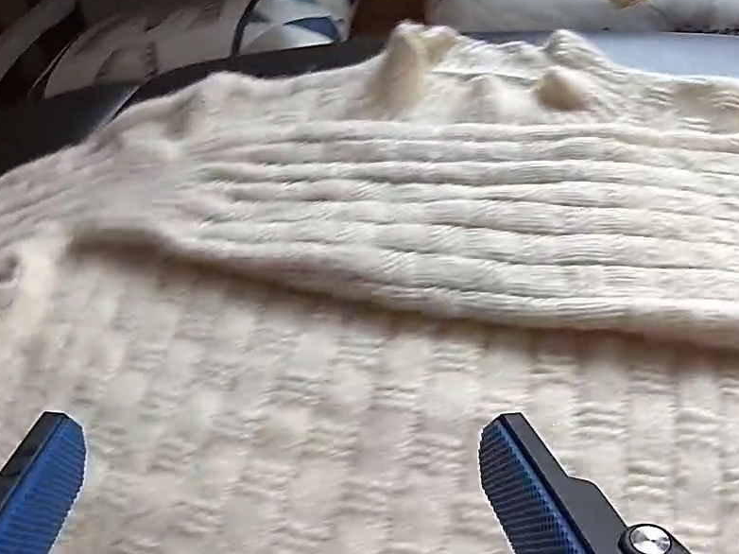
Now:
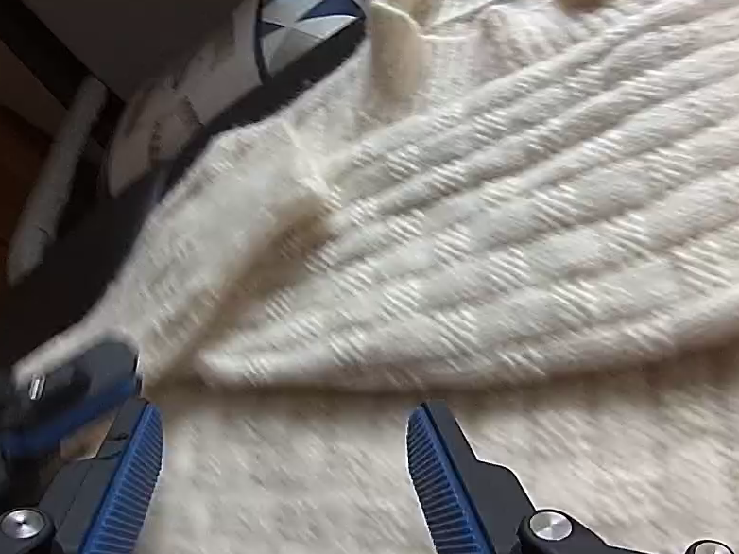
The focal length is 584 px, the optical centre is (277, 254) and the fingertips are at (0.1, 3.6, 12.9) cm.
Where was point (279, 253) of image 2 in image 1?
[255, 175]
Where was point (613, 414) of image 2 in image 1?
[500, 353]
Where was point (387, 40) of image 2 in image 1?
[399, 62]
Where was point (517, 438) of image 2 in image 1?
[424, 349]
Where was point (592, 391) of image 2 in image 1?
[488, 335]
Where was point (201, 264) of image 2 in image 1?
[176, 162]
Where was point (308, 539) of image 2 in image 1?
[221, 387]
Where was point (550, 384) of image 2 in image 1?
[458, 321]
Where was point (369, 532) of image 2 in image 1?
[285, 393]
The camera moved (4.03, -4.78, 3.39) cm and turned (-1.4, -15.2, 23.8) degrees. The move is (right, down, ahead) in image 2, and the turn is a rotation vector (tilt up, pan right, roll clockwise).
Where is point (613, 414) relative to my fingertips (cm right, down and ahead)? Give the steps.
In image 1: (500, 353)
Lens distortion: too large to triangulate
Depth by eye ≈ 11.2 cm
Right of the camera ≈ 7.6 cm
Down from the camera ≈ 3.6 cm
From the fingertips = (right, down, depth) - fingertips = (7.6, 3.6, 11.2) - (0.1, 3.6, 12.9) = (7.5, 0.0, -1.7) cm
Between the fingers? no
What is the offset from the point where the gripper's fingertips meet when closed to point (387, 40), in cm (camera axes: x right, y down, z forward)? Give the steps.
In image 1: (399, 62)
Lens distortion: too large to triangulate
Depth by eye ≈ 24.0 cm
Right of the camera ≈ 4.9 cm
Down from the camera ≈ -9.4 cm
From the fingertips = (right, down, depth) - fingertips = (4.9, -9.4, 24.0) - (0.1, 3.6, 12.9) = (4.8, -13.0, 11.1) cm
Between the fingers? no
